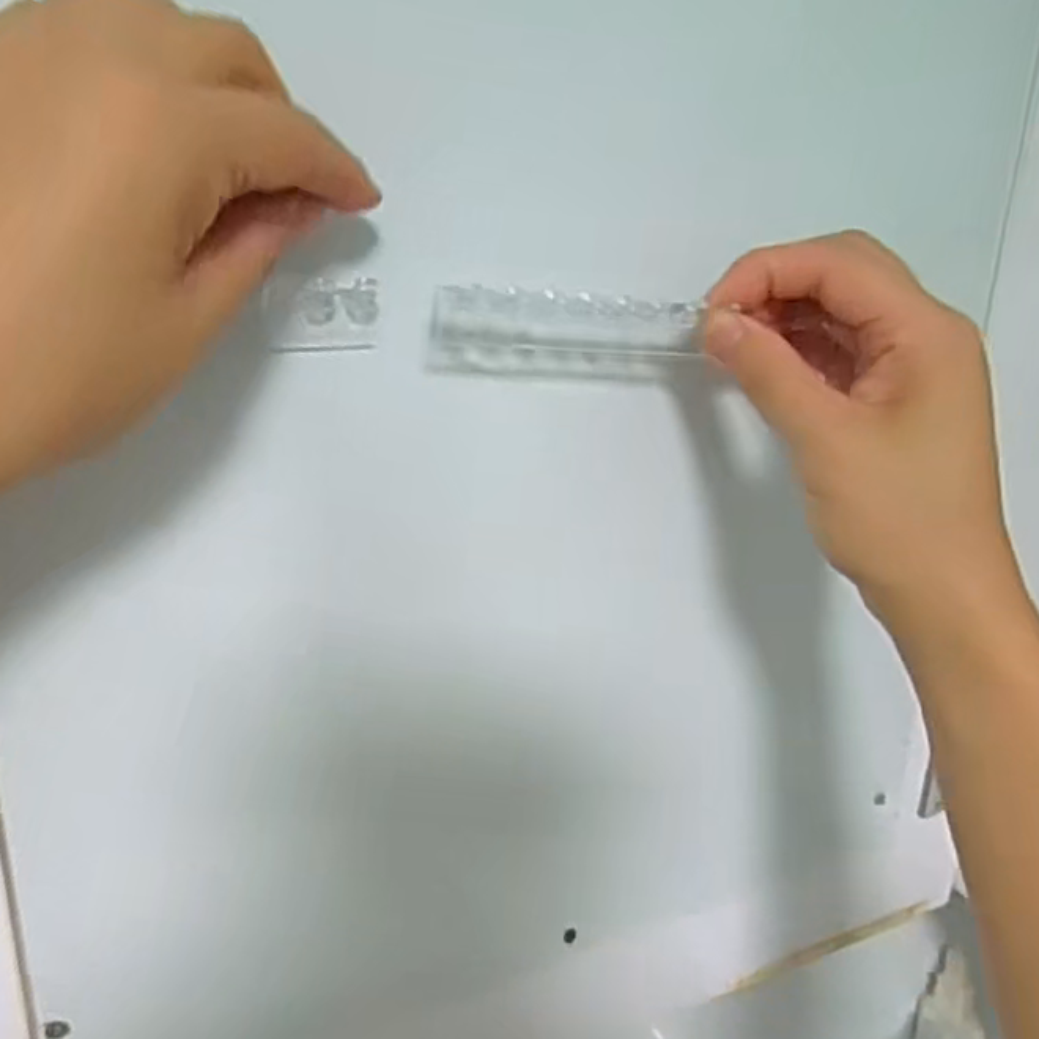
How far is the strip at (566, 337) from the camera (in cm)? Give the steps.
Opposite edges: (429, 326), (700, 344)
Real size: about 8.5 cm
Size in the image = sqrt((700 - 429)^2 + (344 - 326)^2) = 272 px
Focal length: about 950 px
Depth = focal length * real size / size in the image = 950 * 8.5 / 272 = 29.7 cm
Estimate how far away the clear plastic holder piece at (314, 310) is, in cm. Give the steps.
Opposite edges: (262, 310), (380, 310)
Real size: about 3.2 cm
Size in the image = 380 - 262 = 118 px
Depth = focal length * real size / size in the image = 950 * 3.2 / 118 = 25.8 cm
